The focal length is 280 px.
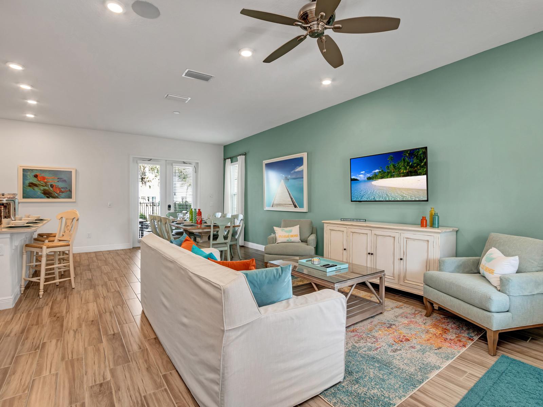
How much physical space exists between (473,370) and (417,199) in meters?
2.10

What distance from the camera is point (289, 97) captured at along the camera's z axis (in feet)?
14.5

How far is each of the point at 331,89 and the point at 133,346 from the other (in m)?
3.94

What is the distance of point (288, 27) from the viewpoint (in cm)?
263

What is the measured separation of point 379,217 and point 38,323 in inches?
167

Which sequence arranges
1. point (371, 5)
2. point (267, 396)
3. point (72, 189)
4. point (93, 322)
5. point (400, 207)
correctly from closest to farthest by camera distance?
point (267, 396) < point (371, 5) < point (93, 322) < point (400, 207) < point (72, 189)

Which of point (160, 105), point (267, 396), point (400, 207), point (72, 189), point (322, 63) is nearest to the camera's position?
point (267, 396)

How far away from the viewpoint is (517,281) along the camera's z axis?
2.26 meters

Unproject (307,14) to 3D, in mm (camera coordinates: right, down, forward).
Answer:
(268, -1390, 2072)

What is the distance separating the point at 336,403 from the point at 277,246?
3.02m

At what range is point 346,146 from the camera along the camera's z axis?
183 inches

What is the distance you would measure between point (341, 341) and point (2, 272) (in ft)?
11.8

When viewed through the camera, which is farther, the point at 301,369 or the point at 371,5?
the point at 371,5

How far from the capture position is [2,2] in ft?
7.45

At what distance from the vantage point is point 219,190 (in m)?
8.18

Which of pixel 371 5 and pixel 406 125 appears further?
pixel 406 125

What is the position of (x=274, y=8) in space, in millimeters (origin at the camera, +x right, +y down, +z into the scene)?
(25, -1687, 2441)

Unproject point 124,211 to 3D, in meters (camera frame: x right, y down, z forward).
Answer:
(-3.55, 0.20, 6.78)

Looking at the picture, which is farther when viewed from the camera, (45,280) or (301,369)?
(45,280)

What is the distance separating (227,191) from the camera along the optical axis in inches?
308

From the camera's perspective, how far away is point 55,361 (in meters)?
2.13

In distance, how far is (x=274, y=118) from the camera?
555cm

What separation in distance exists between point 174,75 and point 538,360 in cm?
458
